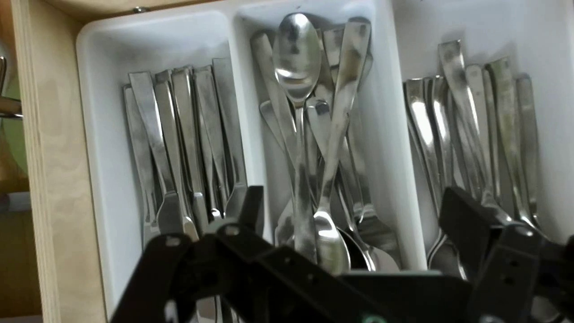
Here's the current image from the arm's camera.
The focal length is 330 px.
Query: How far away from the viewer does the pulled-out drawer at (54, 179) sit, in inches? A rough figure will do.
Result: It's about 9 in away.
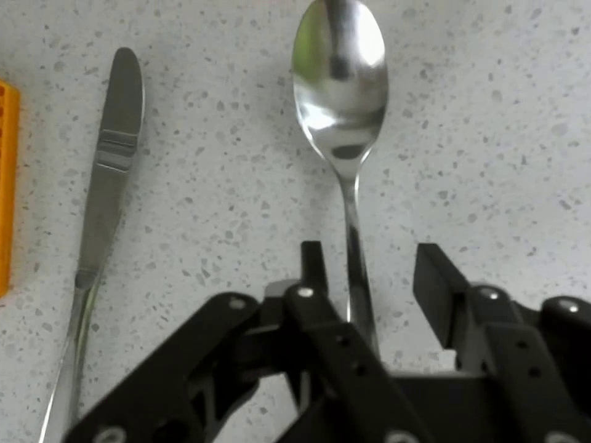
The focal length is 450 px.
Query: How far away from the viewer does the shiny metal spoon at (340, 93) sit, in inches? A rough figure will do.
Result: It's about 7 in away.
